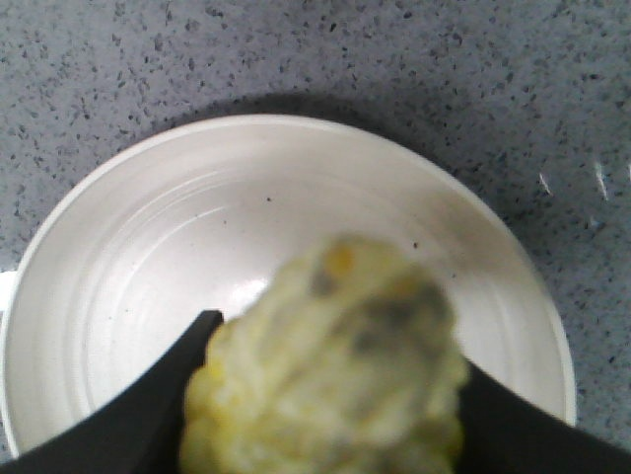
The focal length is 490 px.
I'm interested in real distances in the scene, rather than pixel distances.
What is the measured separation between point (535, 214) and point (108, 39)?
0.540 ft

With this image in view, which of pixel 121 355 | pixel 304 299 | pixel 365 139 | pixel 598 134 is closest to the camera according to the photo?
pixel 304 299

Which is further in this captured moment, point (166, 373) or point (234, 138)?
point (234, 138)

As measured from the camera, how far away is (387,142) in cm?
14.7

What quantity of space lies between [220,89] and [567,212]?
129 mm

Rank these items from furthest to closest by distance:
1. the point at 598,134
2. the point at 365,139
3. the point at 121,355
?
the point at 121,355 > the point at 598,134 > the point at 365,139

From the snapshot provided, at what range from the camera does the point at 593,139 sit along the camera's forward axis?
0.167 metres

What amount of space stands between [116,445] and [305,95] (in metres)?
0.130

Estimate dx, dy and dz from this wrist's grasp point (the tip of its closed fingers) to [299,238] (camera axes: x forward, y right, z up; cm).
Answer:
(5.4, -0.2, 2.2)

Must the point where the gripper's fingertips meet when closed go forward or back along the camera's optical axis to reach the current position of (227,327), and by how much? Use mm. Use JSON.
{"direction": "back", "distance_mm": 31}

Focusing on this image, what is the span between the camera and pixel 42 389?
7.16 inches

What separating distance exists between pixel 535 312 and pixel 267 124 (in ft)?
0.333

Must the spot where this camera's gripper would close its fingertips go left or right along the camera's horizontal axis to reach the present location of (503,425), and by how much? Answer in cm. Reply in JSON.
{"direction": "right", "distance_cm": 2.7}

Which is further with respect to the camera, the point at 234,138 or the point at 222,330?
the point at 234,138

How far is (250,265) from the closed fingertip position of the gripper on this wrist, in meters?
0.064

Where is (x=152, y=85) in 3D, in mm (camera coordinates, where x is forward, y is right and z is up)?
(177, -55, 48)

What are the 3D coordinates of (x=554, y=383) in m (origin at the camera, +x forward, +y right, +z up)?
(0.157, 0.079, -0.053)

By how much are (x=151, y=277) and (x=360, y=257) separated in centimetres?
12.3

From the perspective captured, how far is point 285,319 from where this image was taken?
0.077m

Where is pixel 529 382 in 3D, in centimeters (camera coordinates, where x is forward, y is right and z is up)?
(16.3, 7.4, -5.5)

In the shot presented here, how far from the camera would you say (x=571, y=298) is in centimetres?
17.7

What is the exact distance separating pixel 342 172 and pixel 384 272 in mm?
83

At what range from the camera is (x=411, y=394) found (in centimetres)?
7.5

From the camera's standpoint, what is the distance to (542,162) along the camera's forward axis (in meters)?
0.170

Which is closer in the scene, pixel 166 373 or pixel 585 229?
pixel 166 373

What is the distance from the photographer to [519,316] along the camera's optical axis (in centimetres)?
15.8

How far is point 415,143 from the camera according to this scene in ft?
0.559
